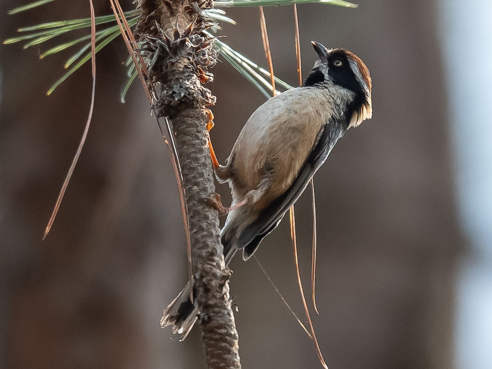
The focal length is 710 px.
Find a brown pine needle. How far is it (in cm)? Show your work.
Position in the image: (314, 248)
Endpoints: (312, 178), (315, 313)
Apparent span = sqrt((315 - 312)**2 + (313 - 178)**2) = 135 px
True span ~ 3.9 cm
Depth = focal length * true span / apparent span = 710 * 3.9 / 135 = 20.5 cm
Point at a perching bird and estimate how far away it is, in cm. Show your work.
Position in the image: (283, 157)
Endpoints: (168, 324), (352, 53)
Apparent span = sqrt((352 - 168)**2 + (324 - 53)**2) = 328 px
True span ~ 11.3 cm
Depth = focal length * true span / apparent span = 710 * 11.3 / 328 = 24.5 cm
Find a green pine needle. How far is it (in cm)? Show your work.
Position in the image: (83, 61)
Endpoints: (46, 93), (119, 30)
Apparent span = sqrt((119 - 46)**2 + (93 - 30)**2) = 96 px
True span ~ 3.0 cm
Depth = focal length * true span / apparent span = 710 * 3.0 / 96 = 22.2 cm
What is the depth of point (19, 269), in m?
0.28
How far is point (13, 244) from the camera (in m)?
0.28
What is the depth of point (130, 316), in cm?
30.6
